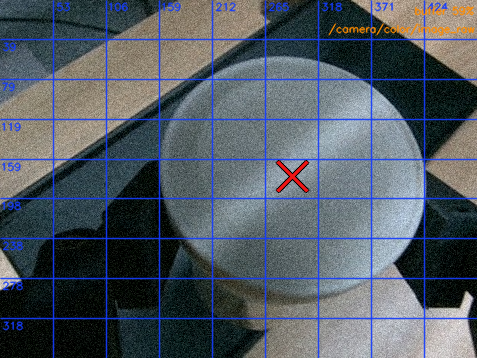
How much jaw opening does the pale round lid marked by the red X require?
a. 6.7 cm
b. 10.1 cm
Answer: a.
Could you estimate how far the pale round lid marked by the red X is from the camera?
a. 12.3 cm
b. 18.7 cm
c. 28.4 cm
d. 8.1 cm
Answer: d.
